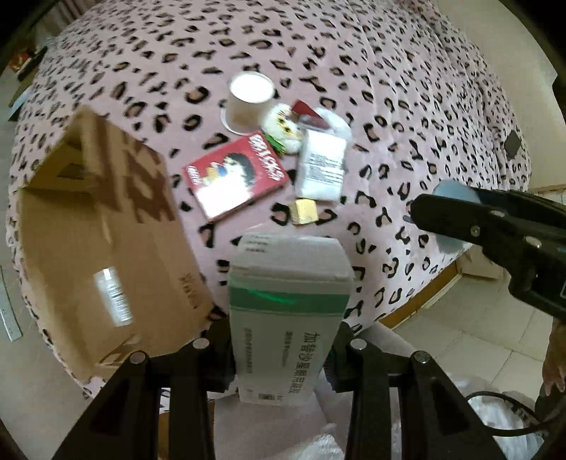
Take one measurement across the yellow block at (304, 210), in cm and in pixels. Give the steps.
Actual size: about 3.8 cm
Edge pixels: (290, 213), (317, 209)
Apparent size = sqrt((317 - 290)^2 + (213 - 209)^2) = 27 px
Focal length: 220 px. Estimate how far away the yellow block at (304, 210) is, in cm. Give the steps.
Distance from the camera = focal length * actual size / apparent size = 220 * 3.8 / 27 = 31.0 cm
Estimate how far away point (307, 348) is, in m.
0.074
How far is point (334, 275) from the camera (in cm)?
6.2
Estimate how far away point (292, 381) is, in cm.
8.6
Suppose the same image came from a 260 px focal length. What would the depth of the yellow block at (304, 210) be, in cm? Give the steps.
Distance from the camera = focal length * actual size / apparent size = 260 * 3.8 / 27 = 36.6 cm
